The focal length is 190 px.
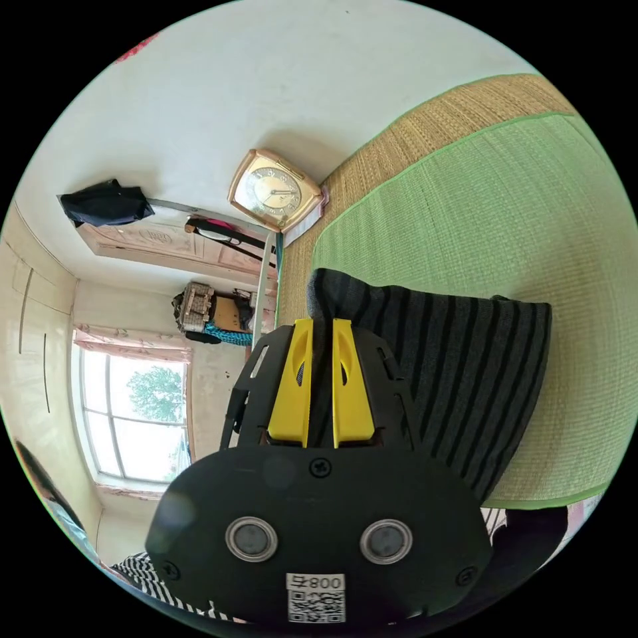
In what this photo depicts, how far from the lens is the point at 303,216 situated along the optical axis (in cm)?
75.7

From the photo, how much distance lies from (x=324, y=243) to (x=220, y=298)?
6.444 feet

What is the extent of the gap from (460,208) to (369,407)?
410mm

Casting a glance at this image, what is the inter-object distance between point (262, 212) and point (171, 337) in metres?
2.45

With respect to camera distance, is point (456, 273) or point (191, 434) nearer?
point (456, 273)

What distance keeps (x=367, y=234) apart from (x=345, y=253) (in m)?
0.09

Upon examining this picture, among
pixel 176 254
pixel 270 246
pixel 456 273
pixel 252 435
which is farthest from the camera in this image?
pixel 176 254

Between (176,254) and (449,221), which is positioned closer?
(449,221)

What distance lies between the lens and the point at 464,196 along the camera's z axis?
0.25 meters

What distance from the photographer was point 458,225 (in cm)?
26.7

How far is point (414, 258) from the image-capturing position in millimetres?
349

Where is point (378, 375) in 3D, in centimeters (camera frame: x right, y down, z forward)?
(2.6, 2.3, 8.0)

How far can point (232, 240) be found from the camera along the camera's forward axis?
3.335 ft

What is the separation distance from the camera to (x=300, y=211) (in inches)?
30.24

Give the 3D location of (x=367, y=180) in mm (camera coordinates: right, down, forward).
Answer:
(150, -456, 478)

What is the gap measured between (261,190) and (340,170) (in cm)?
35.8

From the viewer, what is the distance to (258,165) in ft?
1.82

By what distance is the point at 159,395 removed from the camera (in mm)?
2112

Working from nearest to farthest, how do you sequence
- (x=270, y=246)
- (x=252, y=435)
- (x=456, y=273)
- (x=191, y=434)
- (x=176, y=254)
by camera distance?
1. (x=252, y=435)
2. (x=456, y=273)
3. (x=270, y=246)
4. (x=176, y=254)
5. (x=191, y=434)

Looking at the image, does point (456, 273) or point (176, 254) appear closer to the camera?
point (456, 273)

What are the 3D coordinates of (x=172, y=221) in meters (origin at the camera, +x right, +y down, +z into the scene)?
(-0.967, -0.670, 0.877)

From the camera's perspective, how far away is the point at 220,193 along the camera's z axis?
2.390ft

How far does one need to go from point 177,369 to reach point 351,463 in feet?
10.47
